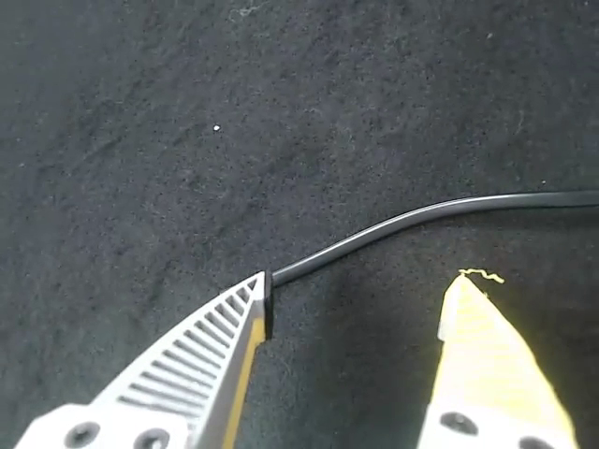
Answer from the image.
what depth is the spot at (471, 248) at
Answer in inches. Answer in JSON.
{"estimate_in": 5.5}

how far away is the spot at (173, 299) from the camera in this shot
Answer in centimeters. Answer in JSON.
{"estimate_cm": 15.9}

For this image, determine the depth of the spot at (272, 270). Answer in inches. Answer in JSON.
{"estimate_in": 6.0}

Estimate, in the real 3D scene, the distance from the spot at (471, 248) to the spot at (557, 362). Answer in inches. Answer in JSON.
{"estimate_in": 1.6}

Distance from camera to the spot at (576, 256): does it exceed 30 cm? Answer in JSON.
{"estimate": false}

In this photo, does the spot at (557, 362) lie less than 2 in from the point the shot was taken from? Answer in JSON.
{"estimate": false}

